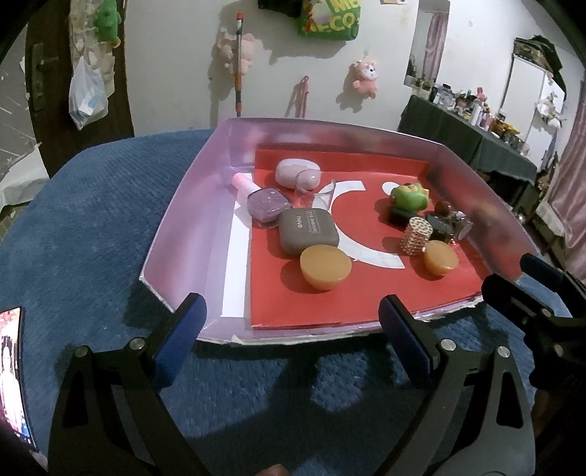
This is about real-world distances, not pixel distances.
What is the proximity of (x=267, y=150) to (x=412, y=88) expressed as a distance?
5.178ft

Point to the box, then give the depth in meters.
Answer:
(183, 234), 0.135 meters

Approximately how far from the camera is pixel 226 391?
110 millimetres

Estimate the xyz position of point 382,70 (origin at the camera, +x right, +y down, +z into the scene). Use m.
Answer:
(0.588, -1.050, 1.086)

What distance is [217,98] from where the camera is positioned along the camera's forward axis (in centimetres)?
109.1

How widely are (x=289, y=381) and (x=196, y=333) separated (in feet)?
0.22

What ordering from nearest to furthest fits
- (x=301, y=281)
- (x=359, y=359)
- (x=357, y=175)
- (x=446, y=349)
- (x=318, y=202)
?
(x=446, y=349) → (x=359, y=359) → (x=301, y=281) → (x=318, y=202) → (x=357, y=175)

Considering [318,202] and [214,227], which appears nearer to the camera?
[214,227]

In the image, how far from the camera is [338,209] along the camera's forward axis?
0.778ft

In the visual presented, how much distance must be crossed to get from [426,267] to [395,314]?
12.3 cm

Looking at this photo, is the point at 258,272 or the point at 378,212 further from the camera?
the point at 378,212

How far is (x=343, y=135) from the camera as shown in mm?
263

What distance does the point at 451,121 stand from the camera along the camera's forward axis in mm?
945

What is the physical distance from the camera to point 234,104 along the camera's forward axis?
1145 millimetres

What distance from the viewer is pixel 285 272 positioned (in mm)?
175

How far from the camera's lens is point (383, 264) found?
0.19 m

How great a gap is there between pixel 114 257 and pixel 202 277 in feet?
0.33

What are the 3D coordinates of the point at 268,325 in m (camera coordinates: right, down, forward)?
(-0.015, 0.060, 0.140)
